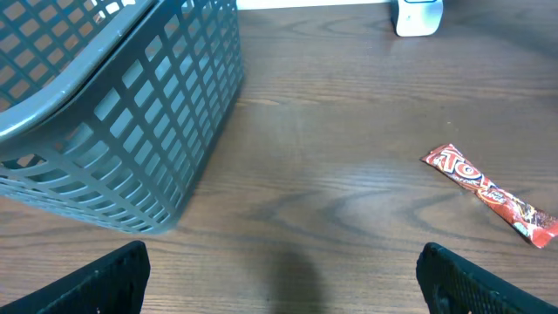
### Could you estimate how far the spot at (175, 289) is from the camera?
The spot at (175, 289) sits 0.359 m from the camera.

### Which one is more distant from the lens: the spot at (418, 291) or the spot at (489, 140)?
For the spot at (418, 291) versus the spot at (489, 140), the deeper object is the spot at (489, 140).

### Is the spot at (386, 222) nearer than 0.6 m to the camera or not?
Yes

